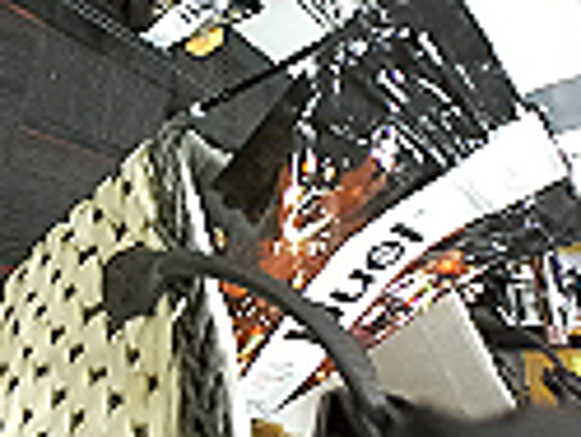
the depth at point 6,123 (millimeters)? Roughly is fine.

About 911 millimeters.

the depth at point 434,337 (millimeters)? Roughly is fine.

About 411 millimeters.

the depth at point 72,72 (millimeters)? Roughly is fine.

About 1066 millimeters.

